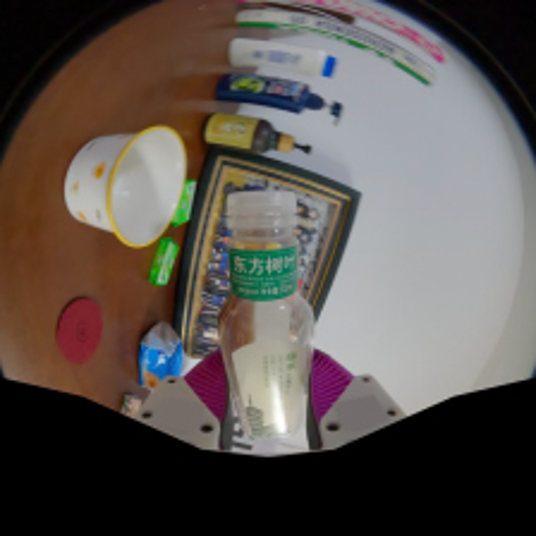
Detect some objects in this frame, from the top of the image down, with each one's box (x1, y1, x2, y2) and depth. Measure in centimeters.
white paper bucket: [65, 127, 187, 249], 13.3 cm
framed group photo: [175, 148, 361, 359], 44.1 cm
green small packet: [172, 179, 196, 227], 33.7 cm
green small packet: [148, 237, 179, 287], 32.4 cm
blue plastic packet: [139, 323, 184, 390], 32.3 cm

